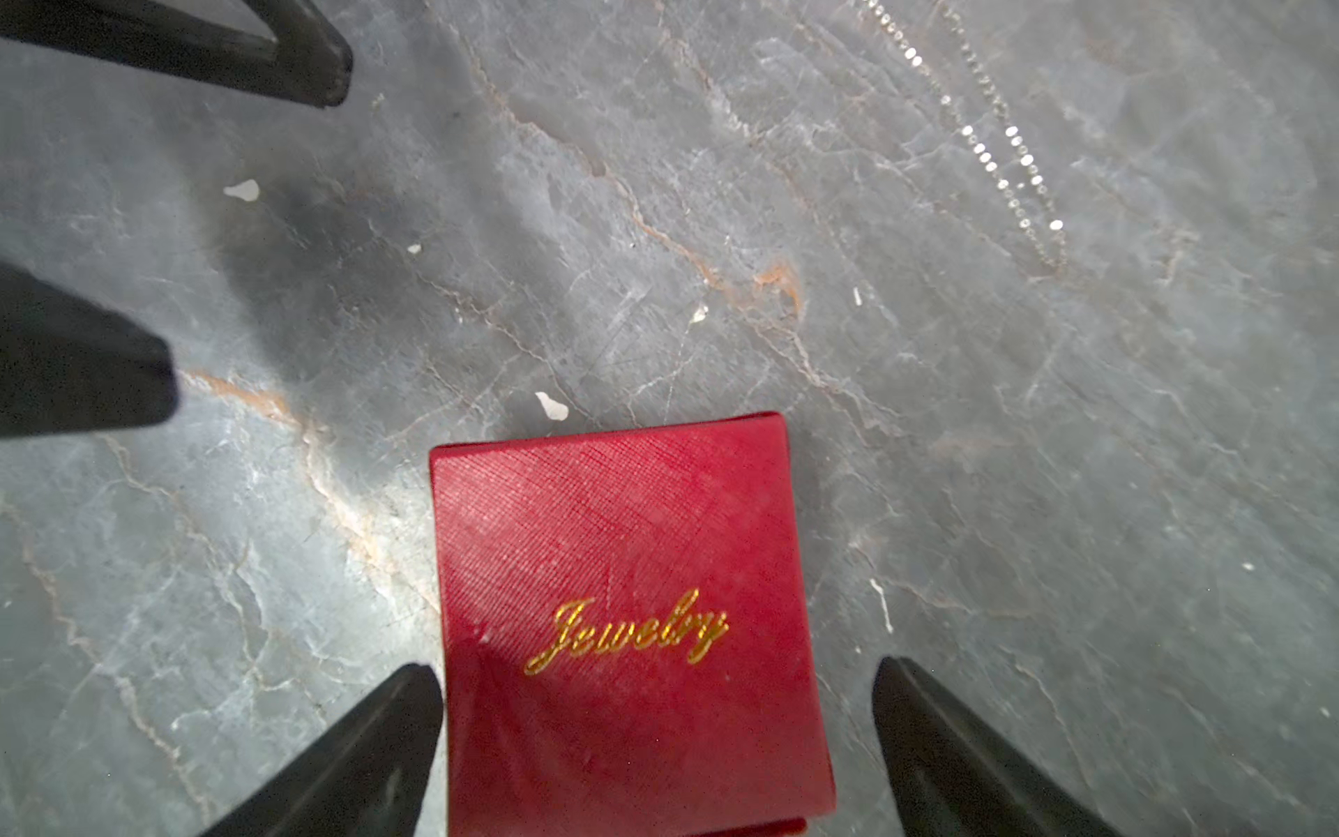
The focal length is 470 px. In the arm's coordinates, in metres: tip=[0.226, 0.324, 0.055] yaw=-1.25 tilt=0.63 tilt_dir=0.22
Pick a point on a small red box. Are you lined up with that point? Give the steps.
Small red box: pixel (630, 623)
Spot straight below the gripper: (656, 668)
Gap right in the picture ≈ -0.006 m
Gap up in the picture ≈ 0.008 m
Picture right, in the arm's axes = (cos(yaw), sin(yaw)) = (cos(-1.25), sin(-1.25)) = (0.315, -0.949)
Picture up, in the arm's axes = (-sin(yaw), cos(yaw)) = (0.949, 0.315)
Move = gap right * picture right + gap up * picture up = -0.006 * (0.315, -0.949) + 0.008 * (0.949, 0.315) = (0.006, 0.008) m
New position = tip + move = (0.226, 0.324) + (0.006, 0.008) = (0.232, 0.332) m
Length of the move = sqrt(0.006^2 + 0.008^2) = 0.010 m
Lined up (within 0.02 m)? 0.010 < 0.02, so yes
